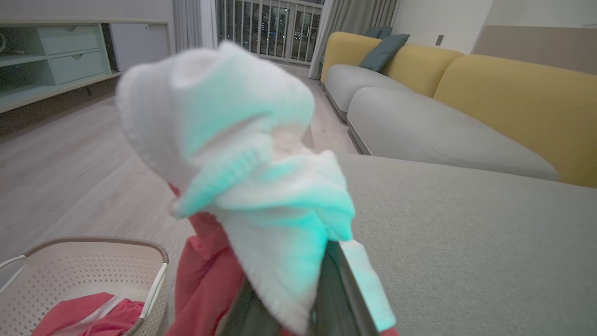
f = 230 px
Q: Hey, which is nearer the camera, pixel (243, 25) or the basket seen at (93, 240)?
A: the basket seen at (93, 240)
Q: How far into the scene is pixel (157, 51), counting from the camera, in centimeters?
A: roughly 222 centimetres
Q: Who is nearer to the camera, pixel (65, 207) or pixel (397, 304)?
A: pixel (397, 304)
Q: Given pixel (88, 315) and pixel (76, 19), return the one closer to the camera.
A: pixel (88, 315)
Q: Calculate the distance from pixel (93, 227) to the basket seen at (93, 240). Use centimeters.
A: roughly 30 centimetres
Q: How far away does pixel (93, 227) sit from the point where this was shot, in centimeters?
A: roughly 73 centimetres
